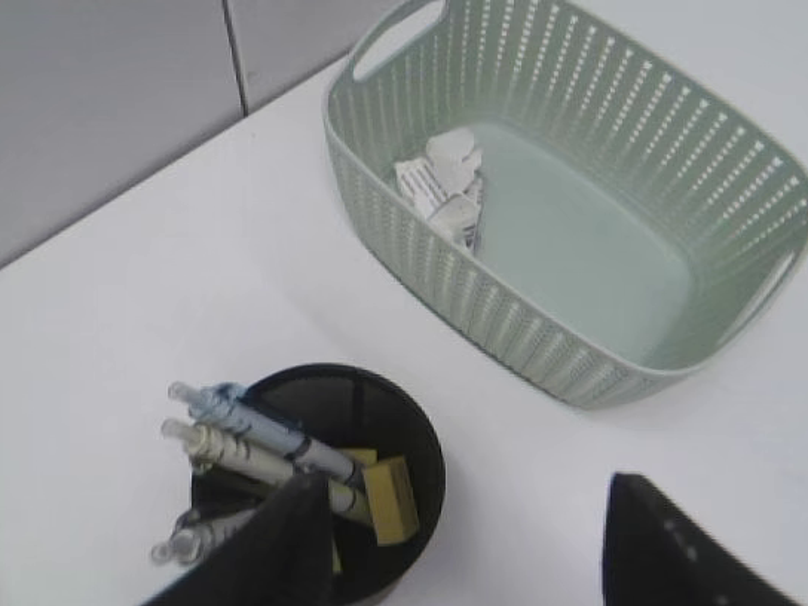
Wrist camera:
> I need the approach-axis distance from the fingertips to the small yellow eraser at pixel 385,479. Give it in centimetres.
Around 14.4 cm
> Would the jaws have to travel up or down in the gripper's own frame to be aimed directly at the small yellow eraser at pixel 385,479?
Down
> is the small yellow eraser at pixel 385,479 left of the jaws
Yes
